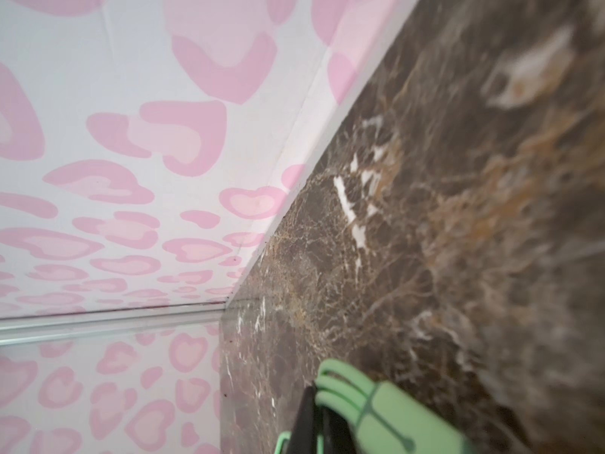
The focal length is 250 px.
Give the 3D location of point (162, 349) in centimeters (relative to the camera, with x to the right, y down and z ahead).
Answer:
(-28.0, 22.8, 52.6)

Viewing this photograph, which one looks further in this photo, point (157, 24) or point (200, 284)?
point (200, 284)

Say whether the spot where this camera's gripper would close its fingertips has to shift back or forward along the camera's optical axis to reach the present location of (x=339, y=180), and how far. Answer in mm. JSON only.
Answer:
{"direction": "forward", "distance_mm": 36}

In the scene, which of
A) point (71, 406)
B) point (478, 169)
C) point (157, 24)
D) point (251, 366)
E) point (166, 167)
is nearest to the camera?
point (478, 169)

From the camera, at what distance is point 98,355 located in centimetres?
48.7

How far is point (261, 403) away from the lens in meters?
0.247

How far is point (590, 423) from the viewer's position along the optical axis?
4.4 cm

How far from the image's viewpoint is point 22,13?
11.0 cm

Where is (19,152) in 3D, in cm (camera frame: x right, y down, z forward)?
(-17.7, -4.3, 16.9)

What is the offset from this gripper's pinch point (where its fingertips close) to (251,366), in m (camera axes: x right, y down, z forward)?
(-0.063, 0.096, 0.195)

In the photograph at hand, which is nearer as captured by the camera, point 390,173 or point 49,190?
point 390,173

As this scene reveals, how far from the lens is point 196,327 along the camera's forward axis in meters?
0.563

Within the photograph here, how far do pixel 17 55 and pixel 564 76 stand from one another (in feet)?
0.663

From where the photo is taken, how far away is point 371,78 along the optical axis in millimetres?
110

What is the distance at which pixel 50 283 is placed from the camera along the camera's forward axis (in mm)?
357

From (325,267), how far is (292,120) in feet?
0.303

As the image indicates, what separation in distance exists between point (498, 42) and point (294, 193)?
143mm

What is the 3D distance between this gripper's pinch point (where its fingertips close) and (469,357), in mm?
52

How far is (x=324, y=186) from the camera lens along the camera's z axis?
147 mm

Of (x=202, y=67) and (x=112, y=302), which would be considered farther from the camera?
(x=112, y=302)

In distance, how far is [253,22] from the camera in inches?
4.67

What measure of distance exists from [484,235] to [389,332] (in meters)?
0.048

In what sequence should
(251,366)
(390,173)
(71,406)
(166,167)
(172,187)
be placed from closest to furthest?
(390,173)
(166,167)
(172,187)
(251,366)
(71,406)

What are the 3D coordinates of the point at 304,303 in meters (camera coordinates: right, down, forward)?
(0.002, 0.047, 0.166)

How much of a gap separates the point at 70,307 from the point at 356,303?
1.778 ft

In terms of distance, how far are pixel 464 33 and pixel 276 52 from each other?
0.090 m

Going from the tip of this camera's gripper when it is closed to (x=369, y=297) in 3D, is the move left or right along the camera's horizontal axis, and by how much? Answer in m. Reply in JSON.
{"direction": "right", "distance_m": 0.022}
